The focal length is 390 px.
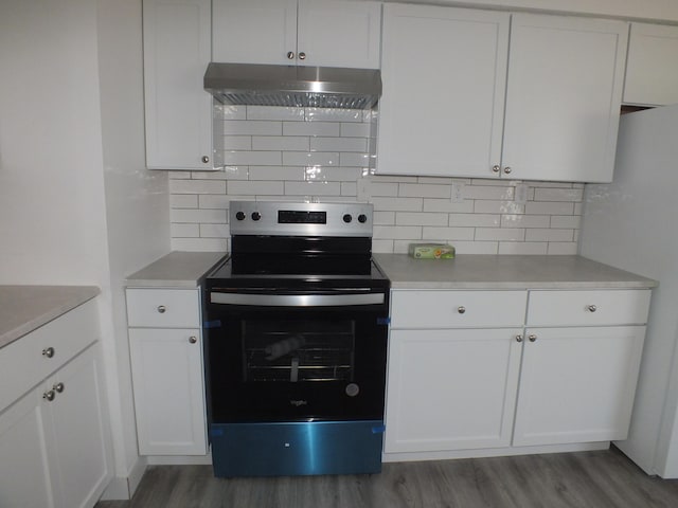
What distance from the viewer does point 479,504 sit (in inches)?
64.5

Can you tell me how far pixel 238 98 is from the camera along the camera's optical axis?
73.8 inches

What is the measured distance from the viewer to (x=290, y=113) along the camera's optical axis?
2051 mm

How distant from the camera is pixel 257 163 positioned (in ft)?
6.84

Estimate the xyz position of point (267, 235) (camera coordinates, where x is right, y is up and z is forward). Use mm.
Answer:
(-374, 97, 2043)

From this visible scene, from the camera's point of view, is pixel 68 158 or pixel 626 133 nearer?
pixel 68 158

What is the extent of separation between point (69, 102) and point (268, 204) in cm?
92

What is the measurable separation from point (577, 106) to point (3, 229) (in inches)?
98.1

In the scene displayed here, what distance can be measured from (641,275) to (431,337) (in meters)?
1.05

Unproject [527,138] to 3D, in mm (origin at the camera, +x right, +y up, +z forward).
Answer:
(904, 558, 1876)

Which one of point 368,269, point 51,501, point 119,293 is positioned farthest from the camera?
point 368,269

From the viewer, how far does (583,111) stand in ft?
6.18

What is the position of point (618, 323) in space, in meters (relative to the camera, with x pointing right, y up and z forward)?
(1.28, -0.32, 1.79)

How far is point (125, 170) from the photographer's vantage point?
1.59 meters

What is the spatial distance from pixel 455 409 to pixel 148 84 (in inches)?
79.1

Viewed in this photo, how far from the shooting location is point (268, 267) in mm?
1811

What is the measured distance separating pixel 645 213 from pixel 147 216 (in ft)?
7.59

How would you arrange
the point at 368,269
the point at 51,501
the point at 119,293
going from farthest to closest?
1. the point at 368,269
2. the point at 119,293
3. the point at 51,501

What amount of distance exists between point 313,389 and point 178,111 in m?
1.37

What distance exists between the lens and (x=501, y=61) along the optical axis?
1807 mm

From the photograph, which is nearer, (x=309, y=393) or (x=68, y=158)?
(x=68, y=158)

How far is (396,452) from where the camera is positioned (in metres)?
1.81

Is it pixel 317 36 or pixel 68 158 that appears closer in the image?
pixel 68 158
